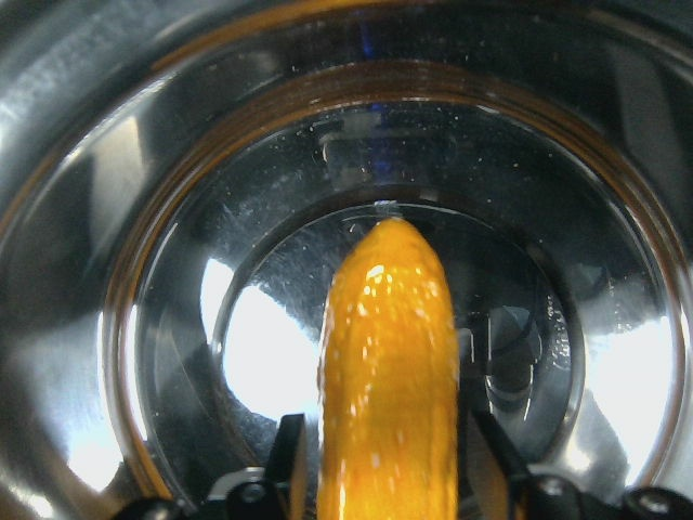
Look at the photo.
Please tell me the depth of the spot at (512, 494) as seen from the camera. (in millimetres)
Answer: 115mm
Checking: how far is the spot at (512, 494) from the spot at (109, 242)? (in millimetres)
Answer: 126mm
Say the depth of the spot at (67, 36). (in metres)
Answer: 0.091m
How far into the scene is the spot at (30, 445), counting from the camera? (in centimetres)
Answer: 14.2cm
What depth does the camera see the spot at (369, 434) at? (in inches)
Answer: 5.4in
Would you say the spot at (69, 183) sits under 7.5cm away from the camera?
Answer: No
